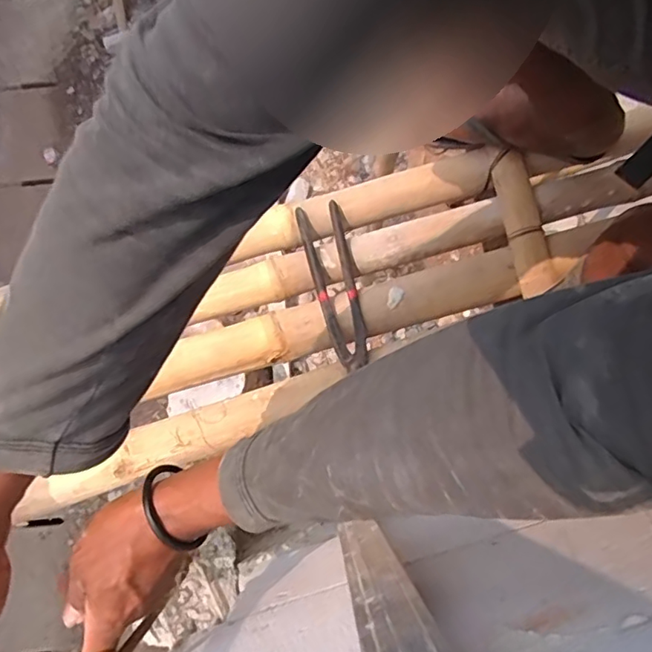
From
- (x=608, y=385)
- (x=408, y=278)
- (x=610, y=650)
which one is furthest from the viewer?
(x=408, y=278)

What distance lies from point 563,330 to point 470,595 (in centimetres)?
20.8

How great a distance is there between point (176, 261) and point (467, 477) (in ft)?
0.561

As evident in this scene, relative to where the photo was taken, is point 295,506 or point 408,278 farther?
point 408,278

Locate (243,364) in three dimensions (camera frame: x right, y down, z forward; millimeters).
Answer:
(-92, 44, 611)

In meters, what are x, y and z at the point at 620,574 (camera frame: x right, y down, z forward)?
(0.174, 0.147, 0.321)

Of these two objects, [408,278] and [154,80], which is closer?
[154,80]

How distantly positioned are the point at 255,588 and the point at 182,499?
0.830 ft

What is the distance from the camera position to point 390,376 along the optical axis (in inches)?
11.57

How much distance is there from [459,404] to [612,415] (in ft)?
0.214

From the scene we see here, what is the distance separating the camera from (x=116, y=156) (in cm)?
23.3

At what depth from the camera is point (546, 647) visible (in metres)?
0.264

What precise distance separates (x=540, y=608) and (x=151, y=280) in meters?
0.278

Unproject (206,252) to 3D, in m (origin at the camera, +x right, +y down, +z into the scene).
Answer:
(-0.058, -0.035, 0.263)

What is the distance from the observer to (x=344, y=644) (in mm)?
335

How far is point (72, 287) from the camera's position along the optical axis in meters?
0.248

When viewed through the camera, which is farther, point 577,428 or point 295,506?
point 295,506

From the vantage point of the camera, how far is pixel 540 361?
0.244m

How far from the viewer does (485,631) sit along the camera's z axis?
0.299 m

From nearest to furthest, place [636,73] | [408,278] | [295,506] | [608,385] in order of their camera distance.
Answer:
[608,385], [295,506], [636,73], [408,278]

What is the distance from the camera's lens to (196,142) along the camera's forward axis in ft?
0.753

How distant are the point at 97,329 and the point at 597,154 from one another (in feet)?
2.035

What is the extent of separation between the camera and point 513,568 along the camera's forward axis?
0.376 metres
